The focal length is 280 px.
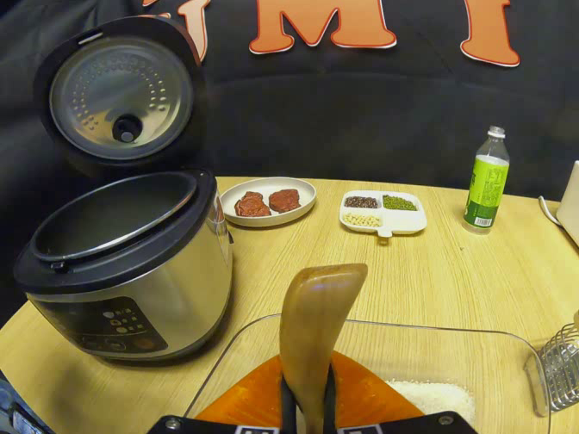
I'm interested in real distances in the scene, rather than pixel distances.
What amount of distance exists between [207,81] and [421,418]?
0.826 m

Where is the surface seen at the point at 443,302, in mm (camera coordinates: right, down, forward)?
(183, 114, 278)

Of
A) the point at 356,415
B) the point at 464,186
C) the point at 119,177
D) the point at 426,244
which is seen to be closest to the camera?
the point at 356,415

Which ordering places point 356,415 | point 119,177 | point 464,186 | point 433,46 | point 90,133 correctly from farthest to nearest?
1. point 464,186
2. point 433,46
3. point 119,177
4. point 90,133
5. point 356,415

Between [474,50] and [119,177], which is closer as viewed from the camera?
[119,177]

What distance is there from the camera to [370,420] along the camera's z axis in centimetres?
6.4

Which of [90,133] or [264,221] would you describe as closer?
[90,133]

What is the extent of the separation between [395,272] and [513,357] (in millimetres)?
206

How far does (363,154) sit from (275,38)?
40.5cm

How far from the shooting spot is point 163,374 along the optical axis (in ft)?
0.730

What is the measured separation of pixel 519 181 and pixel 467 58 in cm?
37.7

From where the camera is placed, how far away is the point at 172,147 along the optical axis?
32.0 centimetres

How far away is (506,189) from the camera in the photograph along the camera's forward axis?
55.4 cm

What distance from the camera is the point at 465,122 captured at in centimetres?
52.1

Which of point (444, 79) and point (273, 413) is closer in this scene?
point (273, 413)

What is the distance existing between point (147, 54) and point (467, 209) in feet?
1.767

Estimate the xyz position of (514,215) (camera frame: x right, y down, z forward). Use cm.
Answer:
(47.1, -1.2, 43.9)

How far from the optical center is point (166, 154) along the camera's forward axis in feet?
1.067

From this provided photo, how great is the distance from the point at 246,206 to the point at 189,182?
27.5 cm

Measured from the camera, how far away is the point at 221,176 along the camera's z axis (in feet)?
2.680

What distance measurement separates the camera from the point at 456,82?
1.569 ft

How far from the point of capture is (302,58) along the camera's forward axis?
0.563 metres

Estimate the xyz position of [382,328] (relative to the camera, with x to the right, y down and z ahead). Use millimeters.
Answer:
(98, 134, 261)
